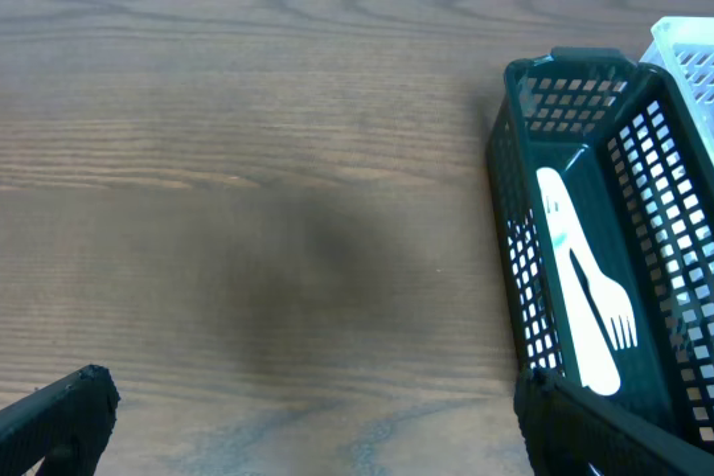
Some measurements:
Input: Where does the fork at pixel <603, 287> sit, left or right, with respect to the gripper?
Output: right
Input: How far forward must the end effector still travel before its fingertips come level with the fork at pixel <603, 287> (cm)?
Output: 21.5 centimetres
